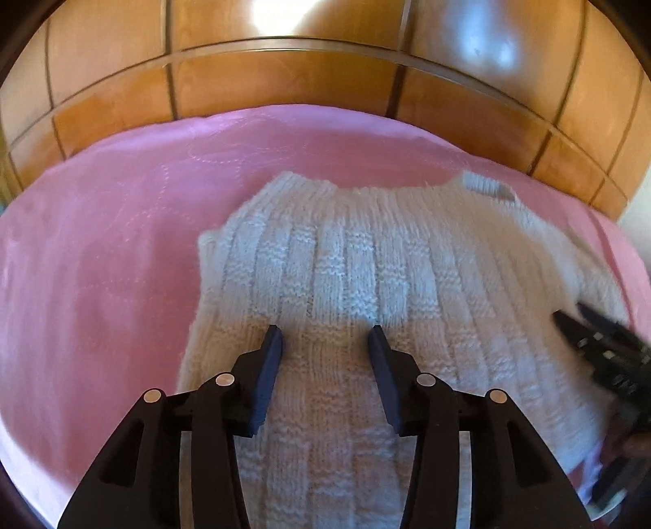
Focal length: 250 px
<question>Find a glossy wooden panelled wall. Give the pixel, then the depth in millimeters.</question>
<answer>(285, 77), 296 millimetres</answer>
